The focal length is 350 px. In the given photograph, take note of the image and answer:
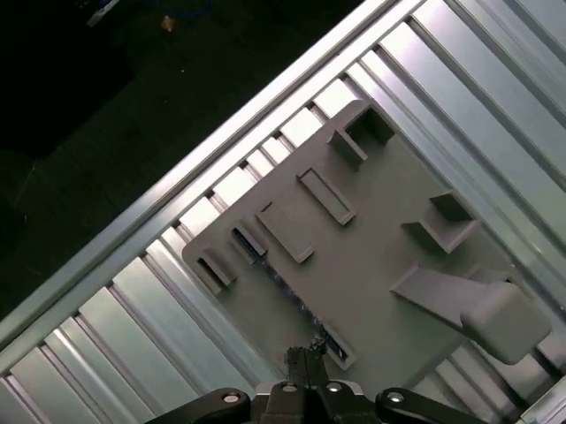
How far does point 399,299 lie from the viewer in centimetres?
29.7

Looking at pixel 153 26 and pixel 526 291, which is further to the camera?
pixel 153 26

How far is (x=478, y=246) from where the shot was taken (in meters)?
0.299

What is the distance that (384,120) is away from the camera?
266 millimetres

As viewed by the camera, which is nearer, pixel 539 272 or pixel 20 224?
pixel 539 272

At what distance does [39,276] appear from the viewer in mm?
1120

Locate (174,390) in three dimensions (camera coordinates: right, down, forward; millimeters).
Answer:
(-93, 151, 302)

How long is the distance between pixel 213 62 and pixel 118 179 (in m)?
0.495

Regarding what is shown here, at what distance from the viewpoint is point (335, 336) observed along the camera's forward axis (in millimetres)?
275

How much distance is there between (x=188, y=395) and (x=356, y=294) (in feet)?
0.555

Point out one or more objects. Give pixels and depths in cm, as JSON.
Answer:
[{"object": "grey holder", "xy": [398, 239], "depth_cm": 29.8}, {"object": "ram", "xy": [287, 292], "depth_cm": 29.6}]

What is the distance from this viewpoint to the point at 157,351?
30.3cm

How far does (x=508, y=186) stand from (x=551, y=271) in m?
0.083

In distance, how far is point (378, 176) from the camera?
0.990ft

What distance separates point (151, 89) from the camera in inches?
45.39

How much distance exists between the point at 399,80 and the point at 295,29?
0.980 meters

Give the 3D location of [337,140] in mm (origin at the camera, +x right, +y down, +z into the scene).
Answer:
(44, -61, 280)

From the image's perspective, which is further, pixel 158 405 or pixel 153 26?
pixel 153 26
